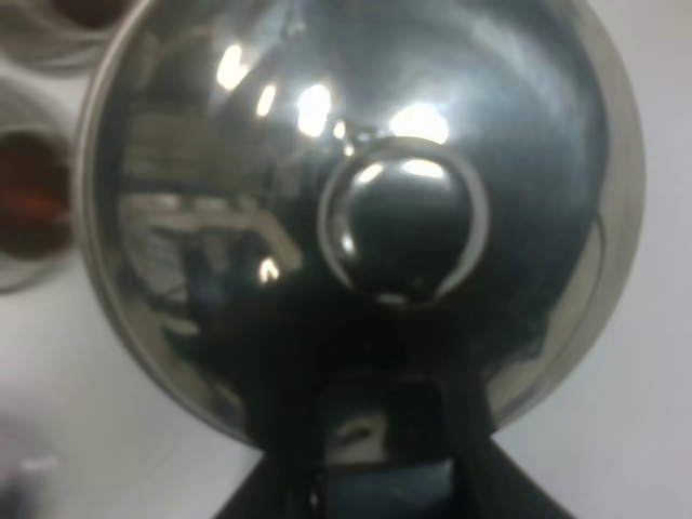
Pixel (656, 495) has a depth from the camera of 41.7 cm.
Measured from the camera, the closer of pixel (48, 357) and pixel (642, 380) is pixel (48, 357).
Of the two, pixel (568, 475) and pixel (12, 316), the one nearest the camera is pixel (12, 316).
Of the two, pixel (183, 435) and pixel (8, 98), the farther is pixel (183, 435).
